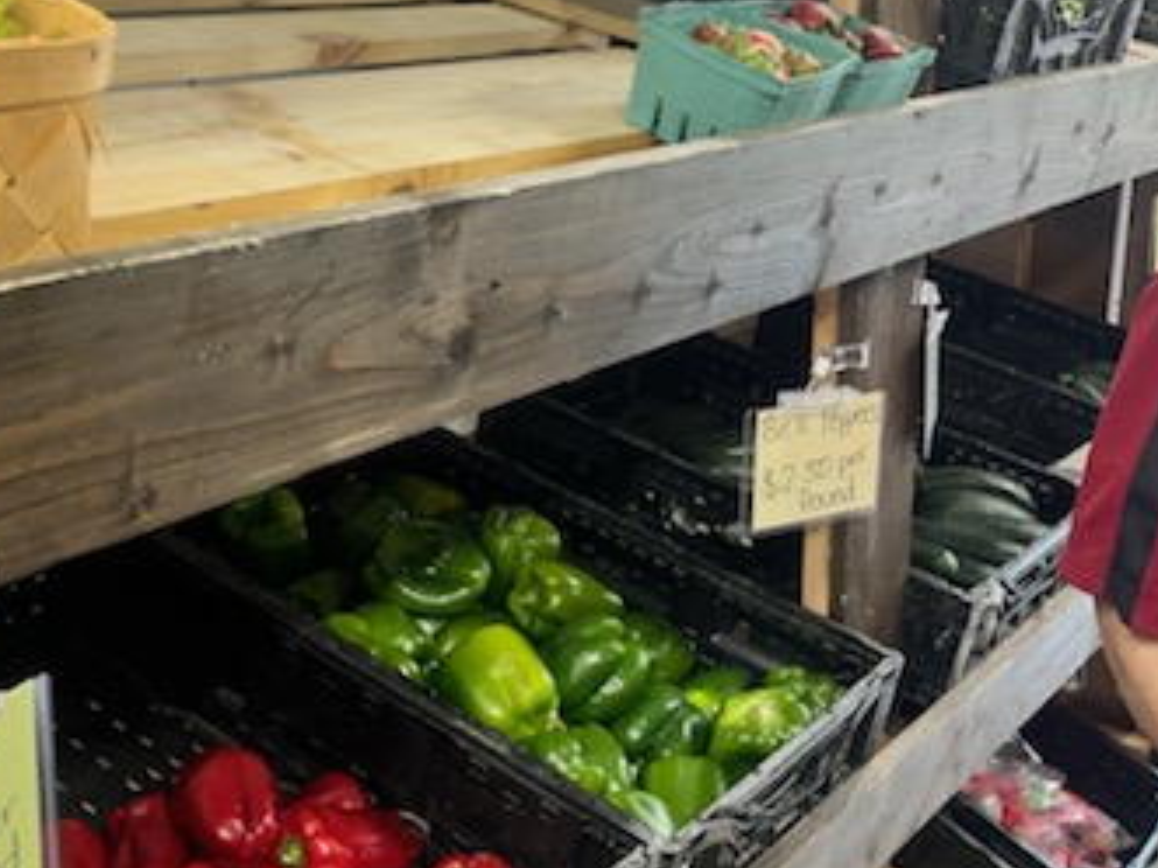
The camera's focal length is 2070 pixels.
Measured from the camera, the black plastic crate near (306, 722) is 1.3 m away.
